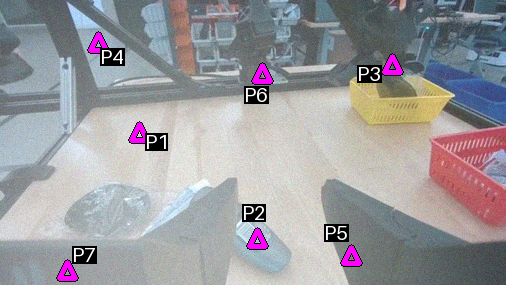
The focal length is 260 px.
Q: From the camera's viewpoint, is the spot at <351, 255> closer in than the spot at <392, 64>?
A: Yes.
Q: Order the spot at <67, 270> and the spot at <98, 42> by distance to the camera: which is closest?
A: The spot at <67, 270>.
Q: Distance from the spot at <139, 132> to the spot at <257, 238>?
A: 318 mm.
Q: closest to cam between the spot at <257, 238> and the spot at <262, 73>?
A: The spot at <257, 238>.
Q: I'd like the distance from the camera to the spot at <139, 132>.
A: 455 mm.
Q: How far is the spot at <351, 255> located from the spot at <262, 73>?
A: 579 mm.
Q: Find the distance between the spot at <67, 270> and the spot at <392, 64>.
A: 486 mm.
